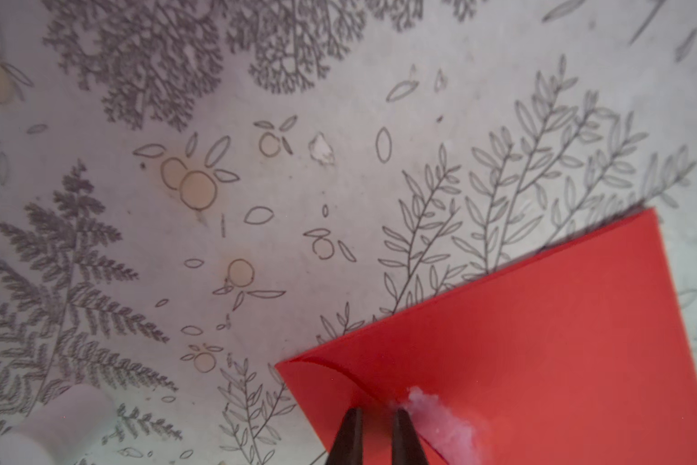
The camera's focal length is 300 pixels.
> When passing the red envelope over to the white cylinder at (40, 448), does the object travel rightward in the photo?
No
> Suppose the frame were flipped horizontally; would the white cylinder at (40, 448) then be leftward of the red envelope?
No
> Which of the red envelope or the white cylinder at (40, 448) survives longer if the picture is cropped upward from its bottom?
The red envelope
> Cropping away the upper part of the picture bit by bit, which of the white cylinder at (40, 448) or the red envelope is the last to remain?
The white cylinder
